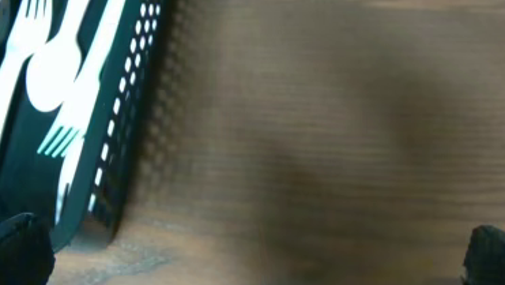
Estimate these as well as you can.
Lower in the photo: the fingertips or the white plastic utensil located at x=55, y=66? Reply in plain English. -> In the photo, the fingertips appear lower than the white plastic utensil located at x=55, y=66.
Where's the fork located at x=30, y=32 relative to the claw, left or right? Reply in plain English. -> It's left for the fork located at x=30, y=32.
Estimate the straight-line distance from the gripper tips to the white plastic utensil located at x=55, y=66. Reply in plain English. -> The fingertips are 23.5 cm from the white plastic utensil located at x=55, y=66.
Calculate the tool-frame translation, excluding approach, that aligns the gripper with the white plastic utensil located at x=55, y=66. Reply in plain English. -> The alignment correction needed for the white plastic utensil located at x=55, y=66 in the tool frame is 13.0 cm left and 3.1 cm down.
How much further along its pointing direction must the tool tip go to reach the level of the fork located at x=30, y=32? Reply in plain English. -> 21.7 cm ahead.
